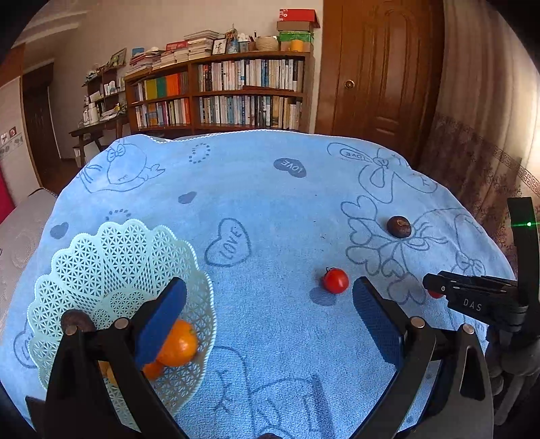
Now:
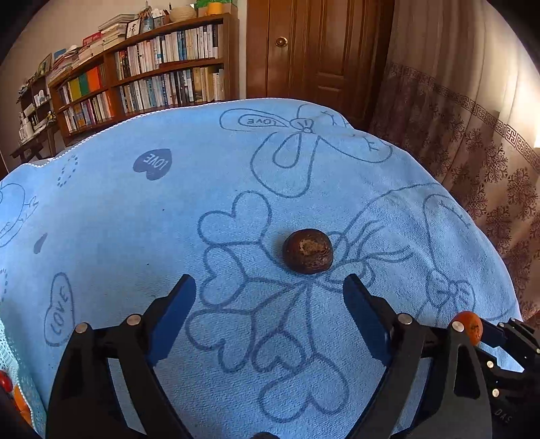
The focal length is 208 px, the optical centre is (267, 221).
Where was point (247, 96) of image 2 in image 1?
[319, 130]
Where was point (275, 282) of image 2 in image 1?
[385, 238]
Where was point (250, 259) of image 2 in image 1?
[372, 226]
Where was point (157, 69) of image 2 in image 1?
[239, 90]
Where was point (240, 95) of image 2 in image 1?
[309, 127]
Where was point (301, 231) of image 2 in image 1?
[395, 216]
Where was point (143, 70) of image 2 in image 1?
[226, 88]
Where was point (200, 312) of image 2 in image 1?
[353, 246]
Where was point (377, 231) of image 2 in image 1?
[429, 227]
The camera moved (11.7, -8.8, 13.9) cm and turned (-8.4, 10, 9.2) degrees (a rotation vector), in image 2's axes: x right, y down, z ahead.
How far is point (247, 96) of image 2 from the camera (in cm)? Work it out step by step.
In image 1: (319, 130)
Lens distortion: too large to triangulate
Depth ≈ 114.4 cm
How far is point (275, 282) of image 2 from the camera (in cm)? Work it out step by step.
In image 1: (385, 238)
Lens distortion: too large to triangulate
Depth ≈ 15.8 cm
